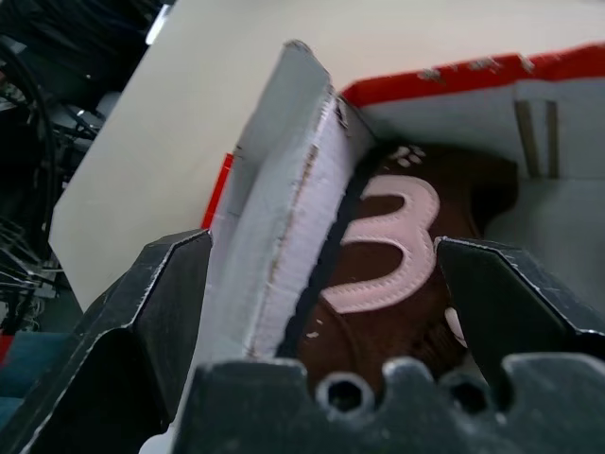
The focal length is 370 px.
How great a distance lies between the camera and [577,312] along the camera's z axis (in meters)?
0.060

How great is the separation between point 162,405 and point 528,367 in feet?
0.195

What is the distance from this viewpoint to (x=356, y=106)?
0.169m

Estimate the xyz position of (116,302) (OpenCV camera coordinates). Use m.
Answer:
(-0.030, 0.012, 0.061)

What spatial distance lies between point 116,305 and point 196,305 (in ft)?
0.090

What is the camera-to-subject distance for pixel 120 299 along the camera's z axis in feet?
0.203

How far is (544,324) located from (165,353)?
6.6 cm

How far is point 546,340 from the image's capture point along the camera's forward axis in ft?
0.204

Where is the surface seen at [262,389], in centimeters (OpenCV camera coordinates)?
(-0.5, 2.3, 5.2)

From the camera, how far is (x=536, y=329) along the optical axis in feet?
0.212

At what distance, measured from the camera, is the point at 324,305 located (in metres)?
0.149

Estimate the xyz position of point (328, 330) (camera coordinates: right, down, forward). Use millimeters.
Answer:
(12, 40, 144)

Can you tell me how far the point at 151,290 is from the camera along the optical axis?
64 millimetres

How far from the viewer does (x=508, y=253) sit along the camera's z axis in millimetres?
74

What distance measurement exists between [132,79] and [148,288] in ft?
1.787

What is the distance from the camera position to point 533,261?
0.236 feet

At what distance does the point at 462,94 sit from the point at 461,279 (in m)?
0.078
